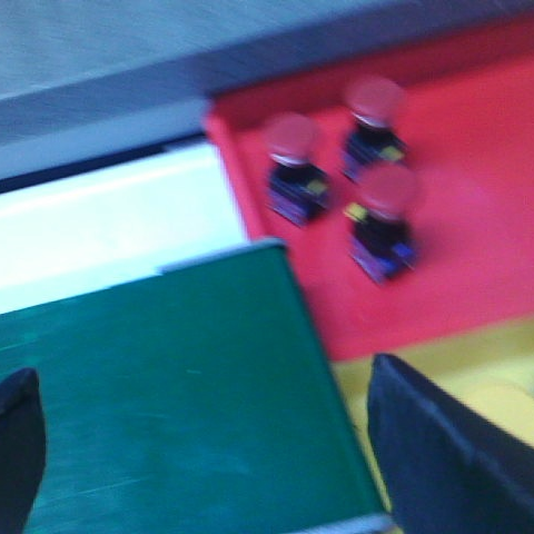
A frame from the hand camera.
Image vertical correction to aim the fingers at the red tray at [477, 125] - up
the red tray lateral offset from jaws - right: 219 mm
